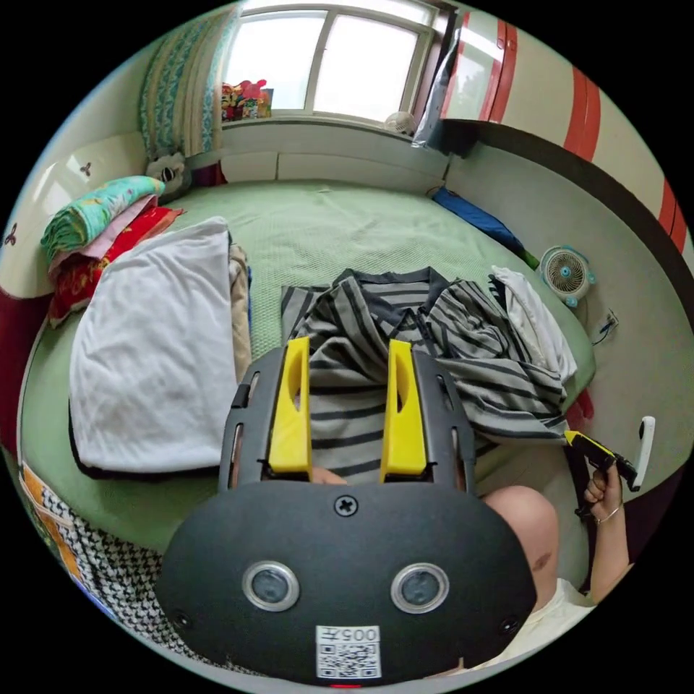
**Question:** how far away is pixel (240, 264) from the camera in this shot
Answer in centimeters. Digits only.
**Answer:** 25.6

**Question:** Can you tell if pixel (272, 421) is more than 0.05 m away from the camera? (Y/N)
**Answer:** Y.

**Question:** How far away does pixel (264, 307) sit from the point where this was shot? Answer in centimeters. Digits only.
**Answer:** 30.2

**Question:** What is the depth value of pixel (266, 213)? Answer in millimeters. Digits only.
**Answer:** 543

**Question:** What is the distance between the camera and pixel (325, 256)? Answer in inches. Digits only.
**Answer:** 16.2

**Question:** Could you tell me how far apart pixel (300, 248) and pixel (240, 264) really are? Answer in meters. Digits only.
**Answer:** 0.200

